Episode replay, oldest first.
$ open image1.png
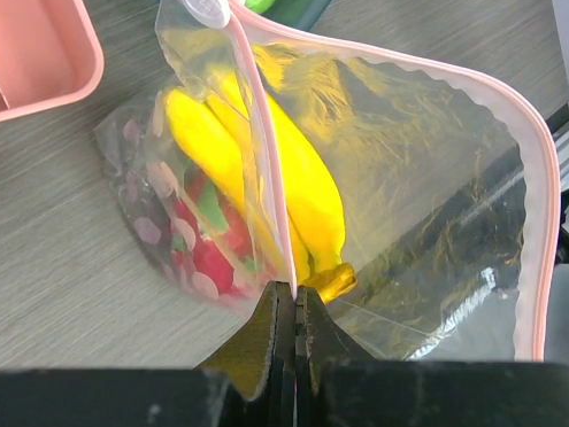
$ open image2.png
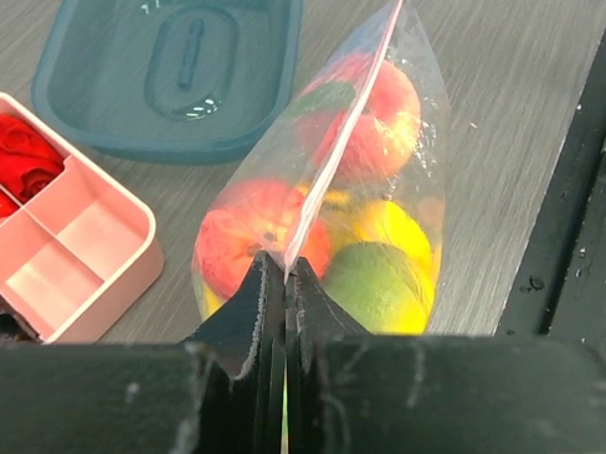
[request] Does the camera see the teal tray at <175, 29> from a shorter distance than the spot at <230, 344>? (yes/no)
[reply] No.
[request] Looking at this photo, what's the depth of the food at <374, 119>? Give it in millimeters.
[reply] 259
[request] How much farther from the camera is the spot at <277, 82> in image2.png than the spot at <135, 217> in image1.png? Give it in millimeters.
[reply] 155
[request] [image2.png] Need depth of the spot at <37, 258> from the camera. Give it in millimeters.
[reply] 456
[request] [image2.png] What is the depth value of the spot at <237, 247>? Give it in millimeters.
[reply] 218
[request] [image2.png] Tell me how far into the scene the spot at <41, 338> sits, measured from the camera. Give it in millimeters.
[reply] 402
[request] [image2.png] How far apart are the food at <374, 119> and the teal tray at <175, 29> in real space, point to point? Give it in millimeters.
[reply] 422
